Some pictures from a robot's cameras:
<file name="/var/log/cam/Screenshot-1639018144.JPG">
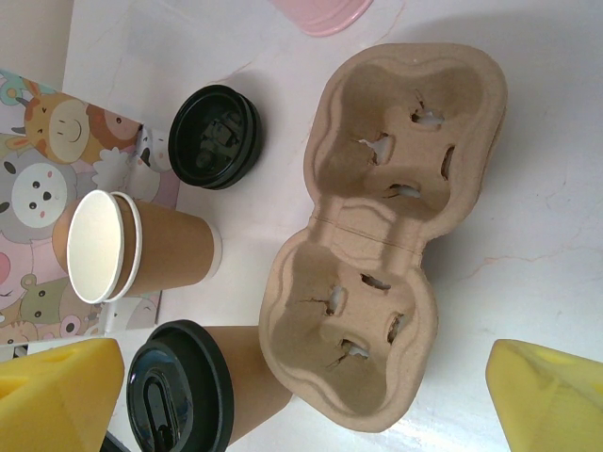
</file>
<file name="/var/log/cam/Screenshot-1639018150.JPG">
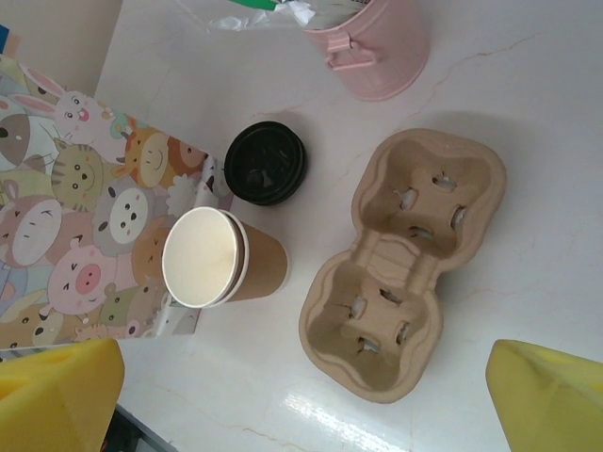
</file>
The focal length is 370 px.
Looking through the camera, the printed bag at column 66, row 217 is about 273 mm away.
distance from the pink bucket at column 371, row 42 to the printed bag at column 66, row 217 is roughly 272 mm
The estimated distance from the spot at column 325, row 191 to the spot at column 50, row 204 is 241 mm.
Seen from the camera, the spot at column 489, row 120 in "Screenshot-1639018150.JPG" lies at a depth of 317 mm.
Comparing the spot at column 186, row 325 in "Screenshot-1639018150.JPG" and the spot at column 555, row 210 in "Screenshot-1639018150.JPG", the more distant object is the spot at column 186, row 325 in "Screenshot-1639018150.JPG".
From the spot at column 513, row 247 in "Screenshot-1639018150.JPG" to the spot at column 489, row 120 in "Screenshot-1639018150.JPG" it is 112 mm.
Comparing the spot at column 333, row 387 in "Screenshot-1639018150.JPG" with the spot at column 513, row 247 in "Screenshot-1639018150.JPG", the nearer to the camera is the spot at column 513, row 247 in "Screenshot-1639018150.JPG".
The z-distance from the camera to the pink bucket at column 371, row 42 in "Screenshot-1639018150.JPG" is 296 mm.
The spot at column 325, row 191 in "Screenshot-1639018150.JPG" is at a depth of 387 mm.
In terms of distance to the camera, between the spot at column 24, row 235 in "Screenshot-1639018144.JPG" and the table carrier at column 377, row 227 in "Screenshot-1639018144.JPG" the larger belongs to the spot at column 24, row 235 in "Screenshot-1639018144.JPG".
